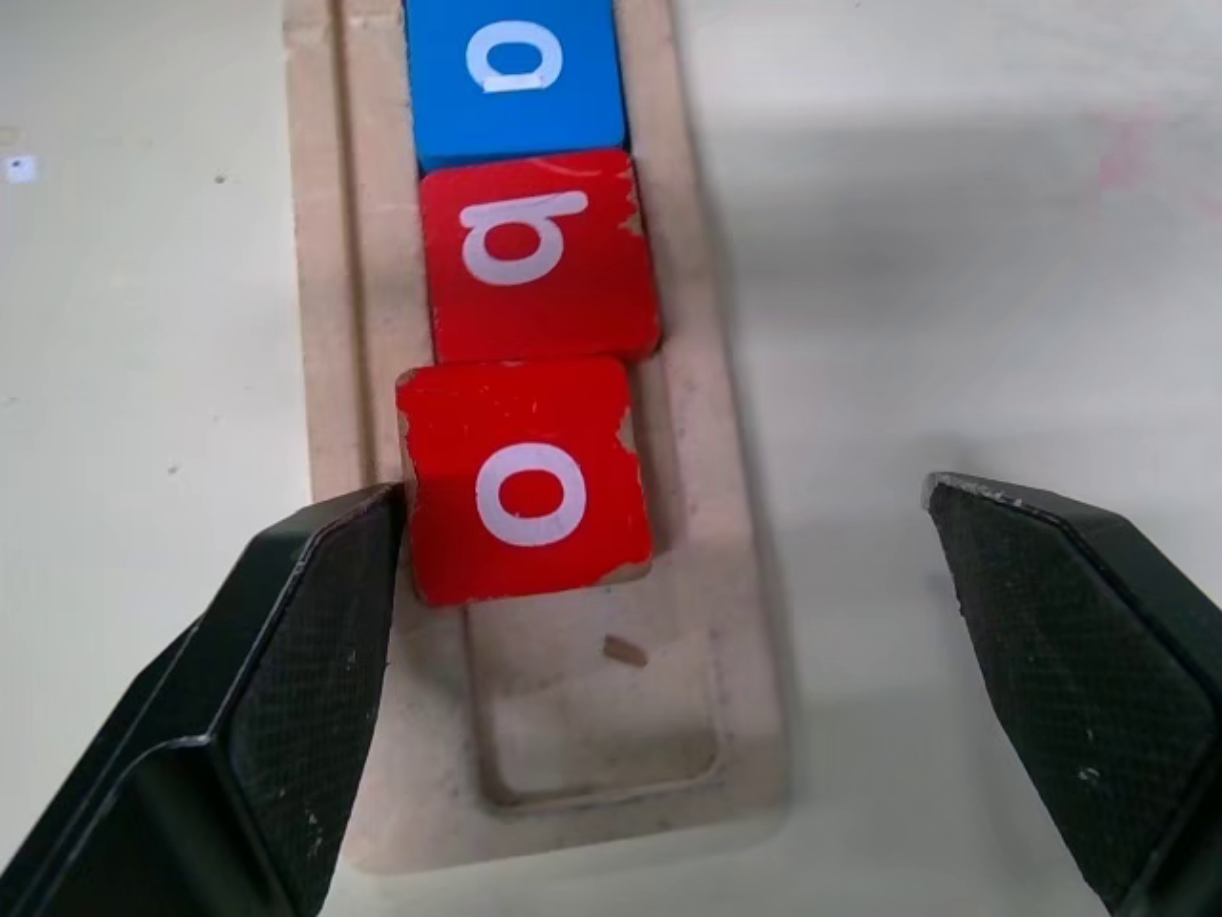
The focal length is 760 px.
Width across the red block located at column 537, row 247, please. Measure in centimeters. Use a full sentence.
To grasp the red block located at column 537, row 247, the gripper must open about 3.2 centimeters.
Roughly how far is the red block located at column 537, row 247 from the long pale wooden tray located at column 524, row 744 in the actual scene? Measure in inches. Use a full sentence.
The Euclidean distance from the red block located at column 537, row 247 to the long pale wooden tray located at column 524, row 744 measures 2.8 inches.
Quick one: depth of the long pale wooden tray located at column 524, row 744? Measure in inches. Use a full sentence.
The long pale wooden tray located at column 524, row 744 sits 4.0 inches from the camera.
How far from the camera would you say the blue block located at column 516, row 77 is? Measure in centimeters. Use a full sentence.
In camera coordinates, the blue block located at column 516, row 77 has a depth of 11.6 centimeters.
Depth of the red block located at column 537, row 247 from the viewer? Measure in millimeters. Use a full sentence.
The red block located at column 537, row 247 lies at roughly 110 millimeters from the camera.
